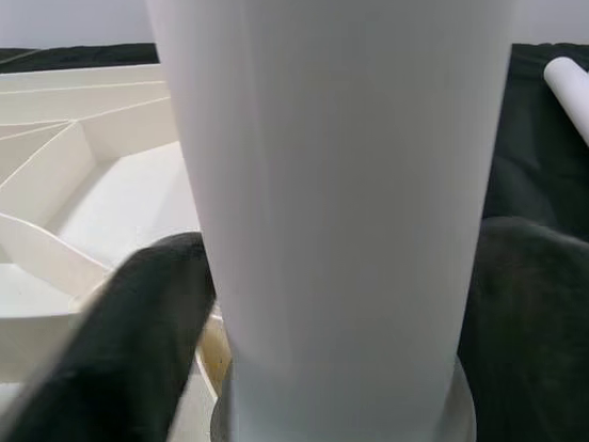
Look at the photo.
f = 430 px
Can you see whether the spot at pixel (171, 248) or the spot at pixel (309, 262) is farther from the camera?
Options: the spot at pixel (309, 262) | the spot at pixel (171, 248)
the spot at pixel (171, 248)
Compute the depth of the spot at pixel (217, 255) in camera coordinates.
Options: 3.1 centimeters | 6.6 centimeters
6.6 centimeters
What's the distance to the spot at pixel (381, 327) from the camera position?
Options: 6.3 centimeters | 10.2 centimeters
6.3 centimeters
How much distance lies between the spot at pixel (309, 262) and the spot at pixel (171, 248), point to point?
Options: 6.4 centimeters | 0.9 centimeters | 3.3 centimeters | 1.7 centimeters
3.3 centimeters
is the spot at pixel (196, 310) closer than 3 centimeters to the camera
Options: No | Yes
No
Length of the straight line joining the spot at pixel (381, 327) and the spot at pixel (196, 310)?
Options: 5.8 centimeters | 3.1 centimeters
3.1 centimeters
Calculate the distance from the spot at pixel (327, 409) to the spot at pixel (217, 255).
Options: 0.8 centimeters | 1.6 centimeters | 3.1 centimeters
3.1 centimeters
